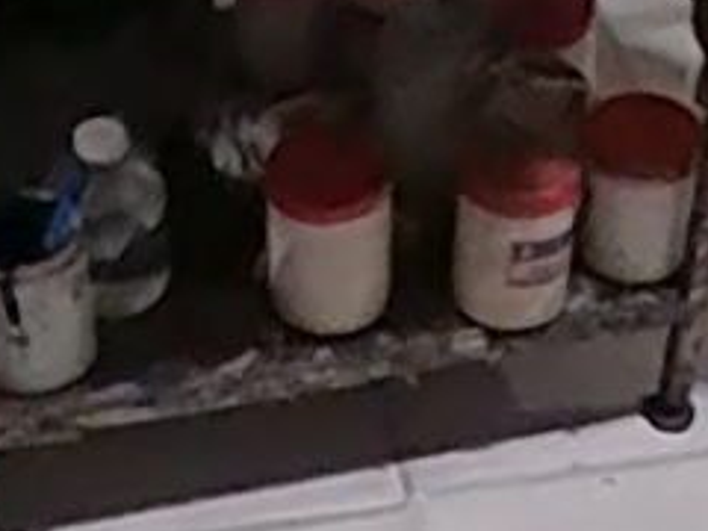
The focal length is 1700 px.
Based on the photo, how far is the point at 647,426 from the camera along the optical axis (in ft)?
5.442

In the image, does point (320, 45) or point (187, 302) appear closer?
point (320, 45)

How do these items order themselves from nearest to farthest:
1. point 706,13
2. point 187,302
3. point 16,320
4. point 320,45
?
point 16,320
point 706,13
point 320,45
point 187,302

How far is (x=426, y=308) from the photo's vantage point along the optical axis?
1.529 m

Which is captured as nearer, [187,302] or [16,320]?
[16,320]

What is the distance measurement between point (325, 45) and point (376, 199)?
271 millimetres

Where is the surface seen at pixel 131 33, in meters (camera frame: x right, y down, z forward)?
(-0.241, -0.252, 1.880)

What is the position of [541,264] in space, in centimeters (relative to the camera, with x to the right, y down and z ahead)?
(16.3, -0.1, 147.4)

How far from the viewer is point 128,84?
1878mm

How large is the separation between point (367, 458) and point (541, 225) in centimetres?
31.0

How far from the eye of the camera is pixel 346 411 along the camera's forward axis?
1.641 m

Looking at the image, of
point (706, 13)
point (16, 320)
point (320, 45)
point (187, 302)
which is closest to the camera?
point (16, 320)

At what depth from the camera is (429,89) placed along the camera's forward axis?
1578 mm

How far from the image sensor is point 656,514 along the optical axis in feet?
5.229

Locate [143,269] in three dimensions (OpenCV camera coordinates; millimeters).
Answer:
(-197, 4, 1624)

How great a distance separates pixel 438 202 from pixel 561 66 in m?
0.180

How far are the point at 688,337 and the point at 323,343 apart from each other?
36.8 centimetres

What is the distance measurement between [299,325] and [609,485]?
1.151 feet

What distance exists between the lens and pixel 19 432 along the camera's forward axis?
58.35 inches

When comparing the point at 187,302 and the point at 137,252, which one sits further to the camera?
the point at 187,302

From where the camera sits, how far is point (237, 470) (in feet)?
5.337

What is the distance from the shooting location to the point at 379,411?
1633mm

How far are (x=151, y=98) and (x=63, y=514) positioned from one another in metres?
0.491
